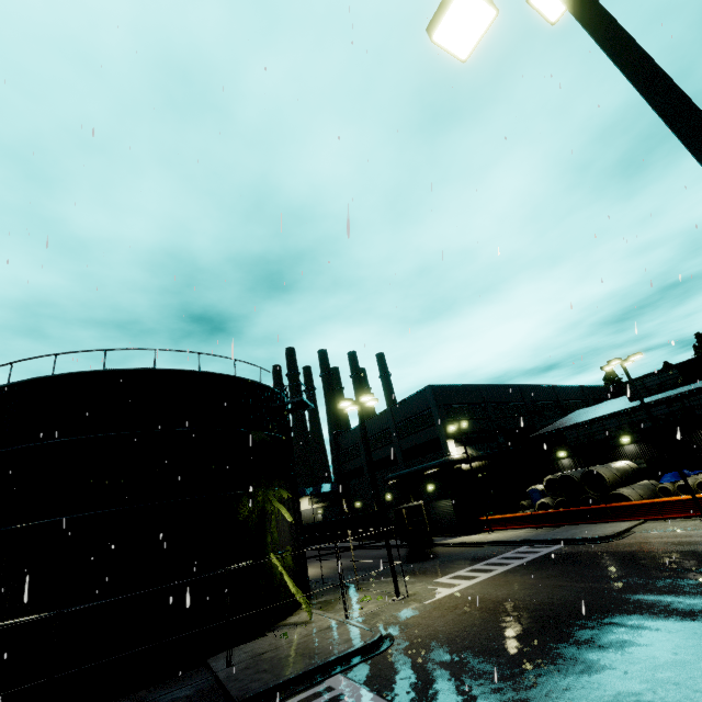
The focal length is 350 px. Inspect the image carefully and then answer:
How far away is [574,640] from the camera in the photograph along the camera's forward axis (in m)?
9.80

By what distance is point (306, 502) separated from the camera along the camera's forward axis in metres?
73.4

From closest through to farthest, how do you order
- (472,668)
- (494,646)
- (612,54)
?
1. (612,54)
2. (472,668)
3. (494,646)

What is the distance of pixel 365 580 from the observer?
2317 centimetres

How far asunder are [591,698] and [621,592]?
7046 millimetres

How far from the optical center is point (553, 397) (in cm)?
5016

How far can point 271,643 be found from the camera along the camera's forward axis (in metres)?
13.8

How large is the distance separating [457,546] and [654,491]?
15218mm

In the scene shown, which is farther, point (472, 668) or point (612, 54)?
point (472, 668)

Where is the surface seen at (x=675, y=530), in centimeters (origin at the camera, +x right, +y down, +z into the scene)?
(1804, 998, 1953)

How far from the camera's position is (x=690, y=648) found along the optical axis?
8.28 metres

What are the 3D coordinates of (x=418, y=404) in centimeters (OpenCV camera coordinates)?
(783, 618, 4075)

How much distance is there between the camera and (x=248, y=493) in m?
17.6

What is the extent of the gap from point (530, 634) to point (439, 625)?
3424 millimetres

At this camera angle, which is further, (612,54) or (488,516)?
(488,516)

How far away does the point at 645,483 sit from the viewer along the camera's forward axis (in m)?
27.4

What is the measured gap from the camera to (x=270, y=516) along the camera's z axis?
18.4m

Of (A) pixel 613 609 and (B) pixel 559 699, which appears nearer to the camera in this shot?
(B) pixel 559 699

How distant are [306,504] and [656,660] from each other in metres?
71.7

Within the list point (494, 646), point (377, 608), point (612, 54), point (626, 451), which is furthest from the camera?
point (626, 451)

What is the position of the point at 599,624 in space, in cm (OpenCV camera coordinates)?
(737, 811, 1041)

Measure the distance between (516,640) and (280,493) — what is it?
12.8 metres

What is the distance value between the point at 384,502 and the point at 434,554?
738 inches
